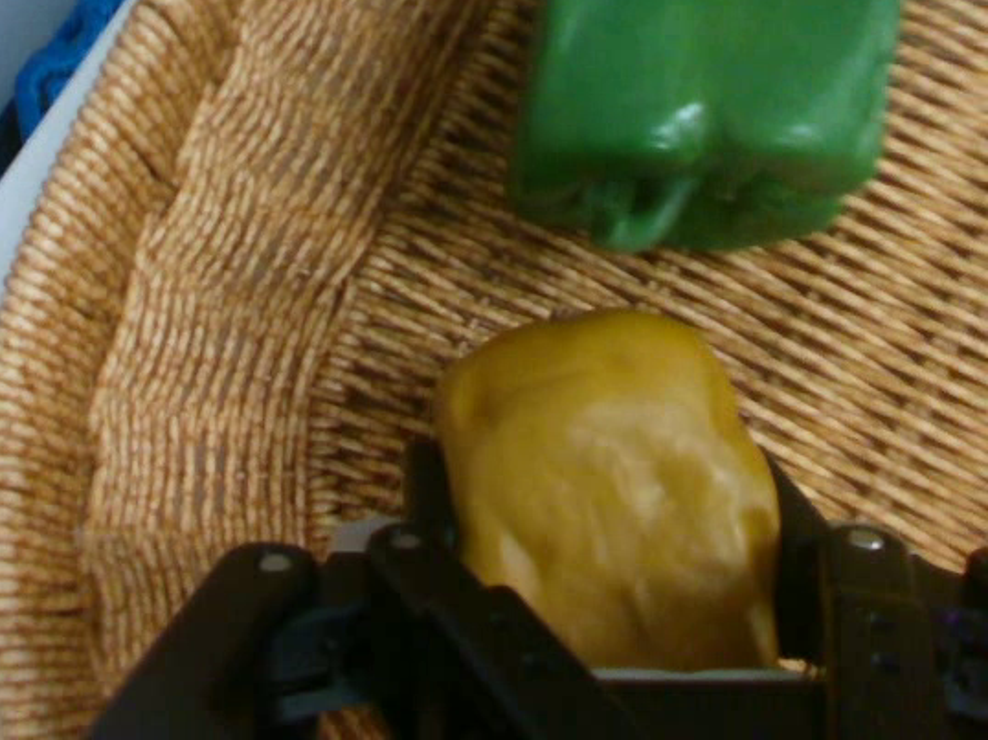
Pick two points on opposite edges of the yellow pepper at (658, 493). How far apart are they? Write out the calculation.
True span ≈ 4.4 cm
Opposite edges: (460, 533), (770, 471)
Span in pixels = √((770 - 460)² + (533 - 471)²) = 316 px
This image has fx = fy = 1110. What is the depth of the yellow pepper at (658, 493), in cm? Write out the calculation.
Distance = focal length × true span / span in pixels = 1110 × 4.4 / 316 = 15.5 cm
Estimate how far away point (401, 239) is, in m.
0.247
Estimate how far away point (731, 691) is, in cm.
11.4
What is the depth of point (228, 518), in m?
0.229
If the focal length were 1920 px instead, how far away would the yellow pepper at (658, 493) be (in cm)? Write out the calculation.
Distance = focal length × true span / span in pixels = 1920 × 4.4 / 316 = 26.7 cm
